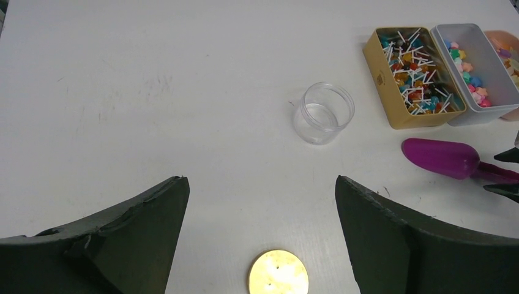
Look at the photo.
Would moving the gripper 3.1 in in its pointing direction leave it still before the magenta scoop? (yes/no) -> Yes.
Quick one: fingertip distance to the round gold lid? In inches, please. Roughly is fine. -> ~10 in.
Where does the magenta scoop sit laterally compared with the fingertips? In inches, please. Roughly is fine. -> Right 12 in.
